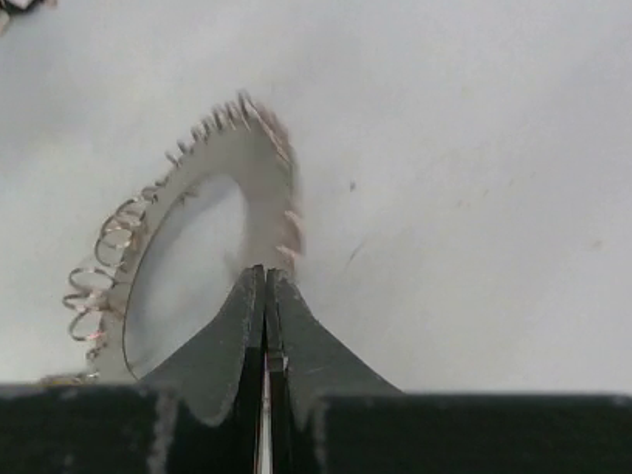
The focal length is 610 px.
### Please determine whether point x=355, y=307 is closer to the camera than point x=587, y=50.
yes

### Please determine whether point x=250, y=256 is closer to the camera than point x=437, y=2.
yes

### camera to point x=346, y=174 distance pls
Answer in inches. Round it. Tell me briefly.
The camera sees point x=346, y=174 at a depth of 13 inches.

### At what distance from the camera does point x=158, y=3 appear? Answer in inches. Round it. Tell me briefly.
The range from the camera to point x=158, y=3 is 13 inches.

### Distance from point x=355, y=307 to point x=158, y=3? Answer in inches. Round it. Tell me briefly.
The distance separating point x=158, y=3 and point x=355, y=307 is roughly 8 inches.

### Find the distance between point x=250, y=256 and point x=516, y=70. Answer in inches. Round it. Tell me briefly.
Point x=250, y=256 and point x=516, y=70 are 8 inches apart.

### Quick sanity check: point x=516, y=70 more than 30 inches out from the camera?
no

